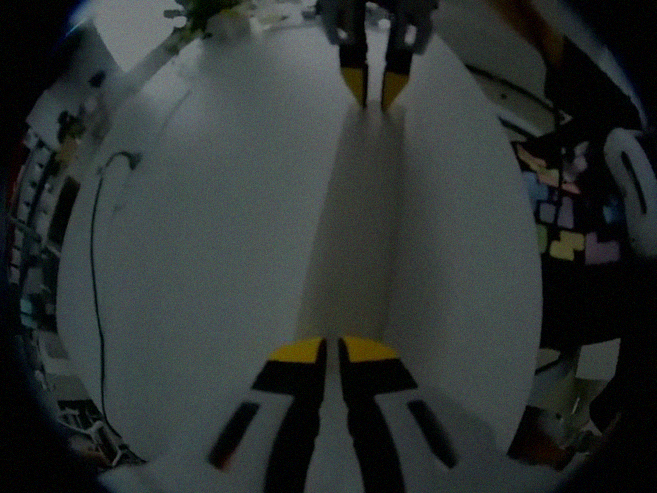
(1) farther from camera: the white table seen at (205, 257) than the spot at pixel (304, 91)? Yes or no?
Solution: no
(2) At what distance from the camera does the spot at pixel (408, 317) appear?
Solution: roughly 14.5 centimetres
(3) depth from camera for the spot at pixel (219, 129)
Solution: roughly 22.9 centimetres
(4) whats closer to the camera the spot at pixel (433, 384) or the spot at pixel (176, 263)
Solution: the spot at pixel (433, 384)
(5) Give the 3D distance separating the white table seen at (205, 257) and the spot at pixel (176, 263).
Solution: roughly 4.4 centimetres
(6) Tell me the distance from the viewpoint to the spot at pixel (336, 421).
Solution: roughly 12.4 centimetres
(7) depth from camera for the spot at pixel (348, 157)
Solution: roughly 16.7 centimetres
